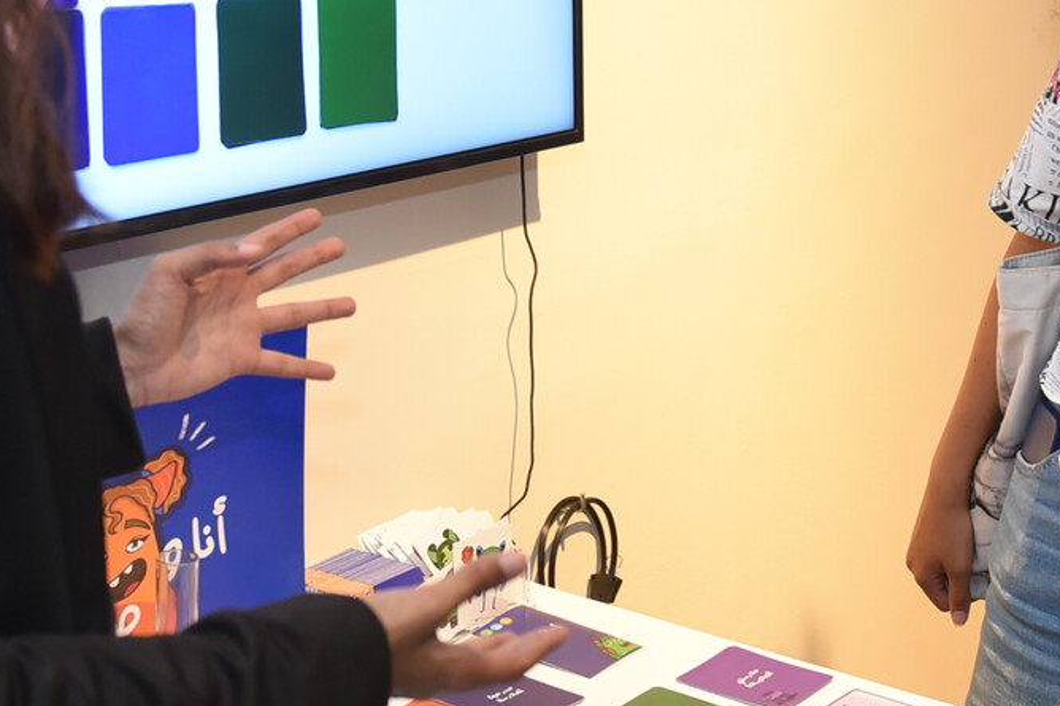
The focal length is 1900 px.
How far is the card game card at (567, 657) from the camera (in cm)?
176.3
